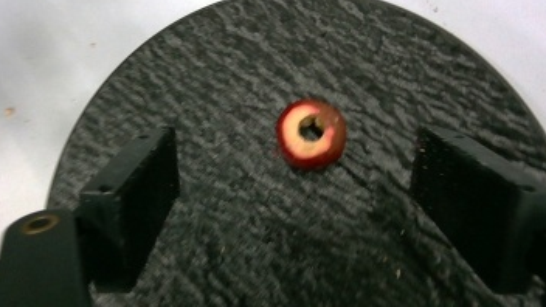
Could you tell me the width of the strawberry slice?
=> 1.1 inches.
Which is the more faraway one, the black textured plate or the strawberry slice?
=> The black textured plate.
